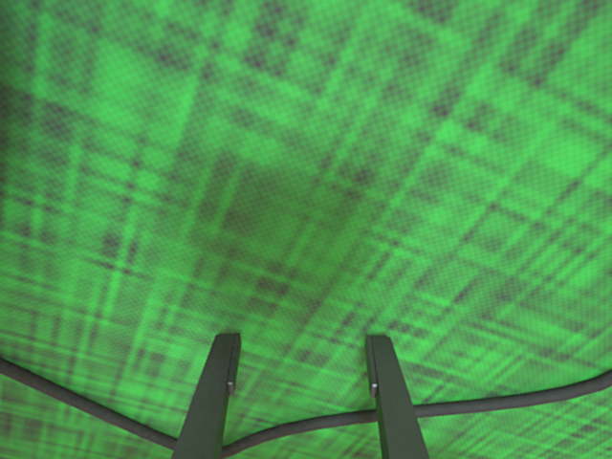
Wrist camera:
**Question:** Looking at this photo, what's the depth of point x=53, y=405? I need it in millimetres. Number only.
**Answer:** 170

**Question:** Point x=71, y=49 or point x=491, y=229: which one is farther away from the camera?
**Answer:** point x=491, y=229

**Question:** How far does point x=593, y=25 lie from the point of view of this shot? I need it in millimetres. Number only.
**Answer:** 87

